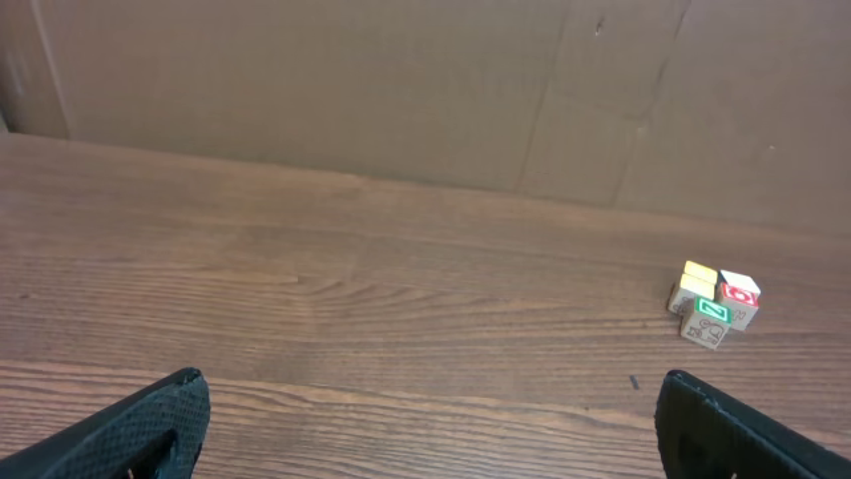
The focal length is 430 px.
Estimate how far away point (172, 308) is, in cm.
33.7
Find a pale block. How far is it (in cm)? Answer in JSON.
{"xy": [708, 319], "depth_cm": 37.6}
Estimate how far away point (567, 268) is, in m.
0.47
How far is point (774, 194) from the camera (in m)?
0.63
